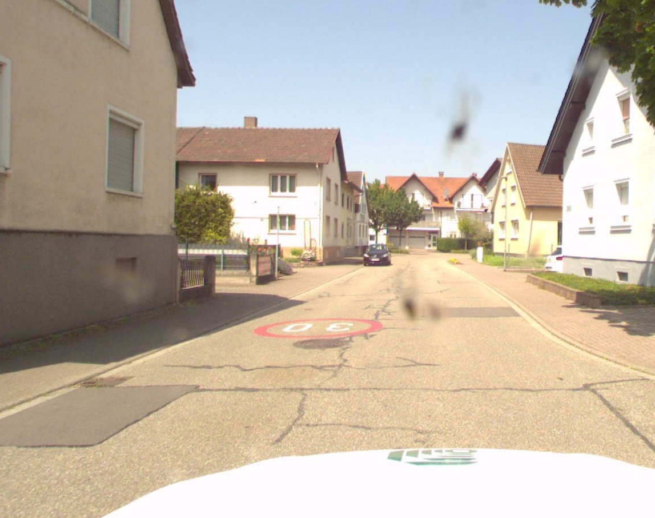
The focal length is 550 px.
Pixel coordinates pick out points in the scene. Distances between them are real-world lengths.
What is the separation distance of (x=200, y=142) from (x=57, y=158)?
97.1 feet

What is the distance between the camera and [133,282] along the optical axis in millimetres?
11755

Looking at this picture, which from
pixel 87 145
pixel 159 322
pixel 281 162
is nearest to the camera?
pixel 87 145

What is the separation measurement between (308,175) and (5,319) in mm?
27369

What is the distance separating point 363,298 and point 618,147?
919 centimetres

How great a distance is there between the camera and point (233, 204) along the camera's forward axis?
35939 millimetres

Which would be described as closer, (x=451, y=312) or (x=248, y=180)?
(x=451, y=312)

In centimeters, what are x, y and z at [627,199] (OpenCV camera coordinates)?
(930, -178, 1568)

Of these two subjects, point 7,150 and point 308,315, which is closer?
point 7,150

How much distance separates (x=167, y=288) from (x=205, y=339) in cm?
380

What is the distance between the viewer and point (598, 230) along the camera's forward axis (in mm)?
17173

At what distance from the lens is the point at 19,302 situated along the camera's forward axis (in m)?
8.66

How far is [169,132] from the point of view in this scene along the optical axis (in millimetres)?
13245

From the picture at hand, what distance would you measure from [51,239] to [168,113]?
16.3 ft

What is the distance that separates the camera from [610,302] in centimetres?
1158

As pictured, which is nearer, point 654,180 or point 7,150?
point 7,150

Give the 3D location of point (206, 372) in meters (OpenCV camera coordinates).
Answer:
(-1.40, 1.36, 7.22)

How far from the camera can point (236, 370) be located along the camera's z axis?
7.24m

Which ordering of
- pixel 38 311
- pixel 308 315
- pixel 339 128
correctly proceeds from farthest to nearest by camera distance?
pixel 339 128 → pixel 308 315 → pixel 38 311

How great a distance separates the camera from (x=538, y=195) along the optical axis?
130ft

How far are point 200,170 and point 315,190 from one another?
7293 millimetres

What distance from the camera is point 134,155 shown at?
12.0 meters

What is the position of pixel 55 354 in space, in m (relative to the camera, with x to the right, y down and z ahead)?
(-3.61, 1.28, 8.46)
